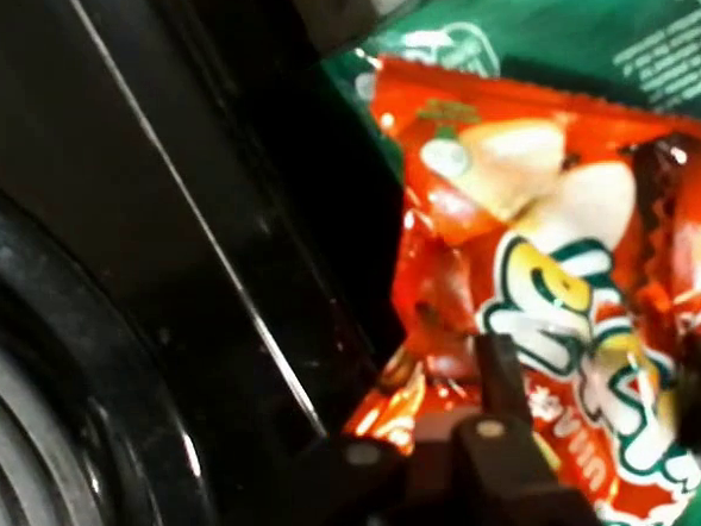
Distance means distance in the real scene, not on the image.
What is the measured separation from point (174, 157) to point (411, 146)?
0.060m

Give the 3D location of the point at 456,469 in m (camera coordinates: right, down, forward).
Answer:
(0.015, 0.029, 0.119)

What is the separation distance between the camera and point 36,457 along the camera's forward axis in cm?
21.6

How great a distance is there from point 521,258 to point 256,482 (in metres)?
0.098

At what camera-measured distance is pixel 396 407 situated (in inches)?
6.50

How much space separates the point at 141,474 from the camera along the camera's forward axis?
21.7cm

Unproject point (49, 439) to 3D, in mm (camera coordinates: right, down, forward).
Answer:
(-69, 42, 211)

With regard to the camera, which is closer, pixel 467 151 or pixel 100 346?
pixel 467 151

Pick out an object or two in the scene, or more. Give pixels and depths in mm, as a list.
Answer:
- coil burner (26, 451): 215 mm
- orange-red snack packet (504, 191): 146 mm
- green snack packet (576, 11): 161 mm

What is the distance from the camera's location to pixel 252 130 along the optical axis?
0.185 m

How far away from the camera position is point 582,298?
0.494 ft

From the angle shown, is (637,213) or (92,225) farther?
(92,225)

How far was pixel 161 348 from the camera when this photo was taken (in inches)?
8.11

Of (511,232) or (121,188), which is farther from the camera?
(121,188)

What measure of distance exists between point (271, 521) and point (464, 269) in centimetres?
6.6

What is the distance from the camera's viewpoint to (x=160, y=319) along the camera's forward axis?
0.203 m

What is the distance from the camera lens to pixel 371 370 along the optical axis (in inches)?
7.56

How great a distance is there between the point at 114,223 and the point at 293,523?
4.32 inches
